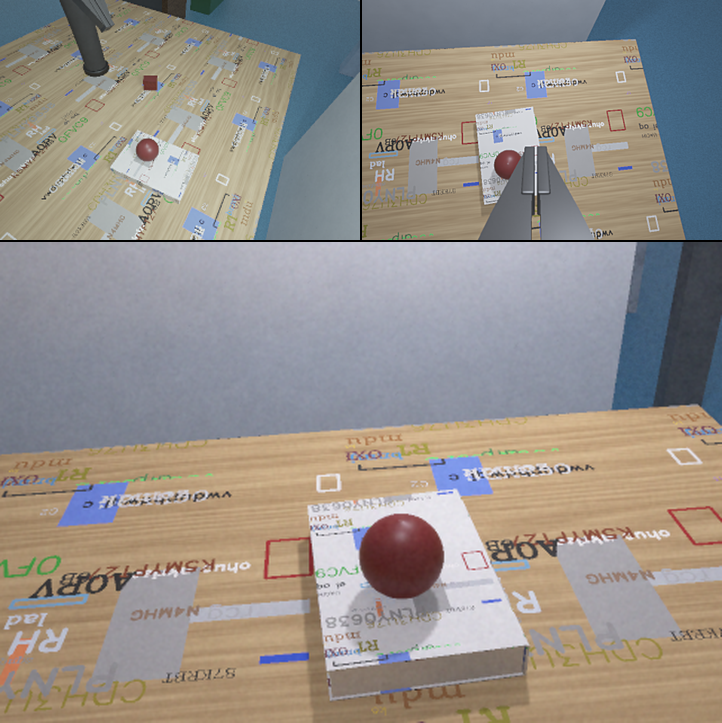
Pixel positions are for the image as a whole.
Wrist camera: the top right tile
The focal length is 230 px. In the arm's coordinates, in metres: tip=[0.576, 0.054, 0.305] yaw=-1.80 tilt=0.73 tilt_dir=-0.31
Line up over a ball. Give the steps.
Ball: at (506, 163)
Going straight down, the gripper lands at: (524, 171)
Error right in the picture ≈ -0.033 m
Error up in the picture ≈ 0.013 m
Picture right, in the arm's axes = (cos(yaw), sin(yaw)) = (cos(-1.80), sin(-1.80)) = (-0.227, -0.974)
Picture up, in the arm's axes = (-sin(yaw), cos(yaw)) = (0.974, -0.227)
Move = error right × picture right + error up × picture up = -0.033 × (-0.227, -0.974) + 0.013 × (0.974, -0.227) = (0.020, 0.029) m
New position = tip + move = (0.576, 0.054) + (0.020, 0.029) = (0.596, 0.083) m
Distance to move = √(0.020² + 0.029²) = 0.035 m
Lined up before the move (within 0.02 m)? 0.035 ≥ 0.02, so no
